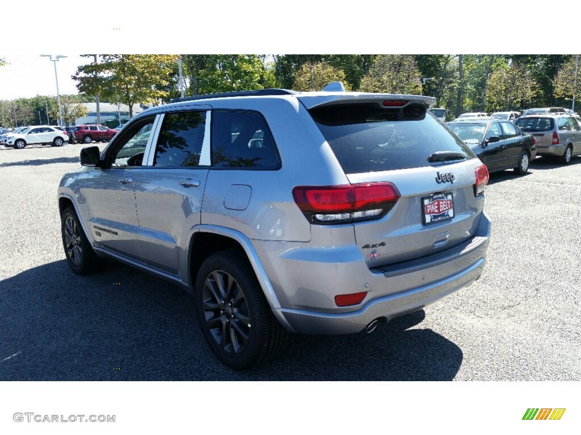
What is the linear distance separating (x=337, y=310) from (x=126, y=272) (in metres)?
3.63

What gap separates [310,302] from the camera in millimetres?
2943

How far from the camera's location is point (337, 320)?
2912 millimetres

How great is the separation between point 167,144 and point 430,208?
2.22 m

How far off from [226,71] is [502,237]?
2566cm

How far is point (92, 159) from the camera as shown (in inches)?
195

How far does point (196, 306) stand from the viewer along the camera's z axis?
3.75 m

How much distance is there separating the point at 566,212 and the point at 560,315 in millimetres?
5137

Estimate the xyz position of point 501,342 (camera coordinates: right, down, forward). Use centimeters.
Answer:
(161, 96, 379)

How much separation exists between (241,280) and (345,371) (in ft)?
3.28

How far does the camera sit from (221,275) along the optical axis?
346cm

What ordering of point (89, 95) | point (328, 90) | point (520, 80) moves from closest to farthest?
point (328, 90) → point (89, 95) → point (520, 80)

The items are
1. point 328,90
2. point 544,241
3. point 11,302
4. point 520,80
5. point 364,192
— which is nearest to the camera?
point 364,192

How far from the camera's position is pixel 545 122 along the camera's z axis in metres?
16.6

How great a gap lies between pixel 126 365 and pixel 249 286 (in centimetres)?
118

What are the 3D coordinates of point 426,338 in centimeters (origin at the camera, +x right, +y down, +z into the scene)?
(107, 96, 391)

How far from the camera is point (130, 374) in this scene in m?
3.46

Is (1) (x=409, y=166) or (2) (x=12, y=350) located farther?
(2) (x=12, y=350)

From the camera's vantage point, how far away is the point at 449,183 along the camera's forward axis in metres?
3.35

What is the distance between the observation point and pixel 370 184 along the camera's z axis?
2.90m

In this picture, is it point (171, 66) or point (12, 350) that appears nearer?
point (12, 350)

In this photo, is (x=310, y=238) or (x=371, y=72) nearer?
(x=310, y=238)

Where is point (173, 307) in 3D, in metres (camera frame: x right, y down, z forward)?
(-1.11, 0.85, 4.71)
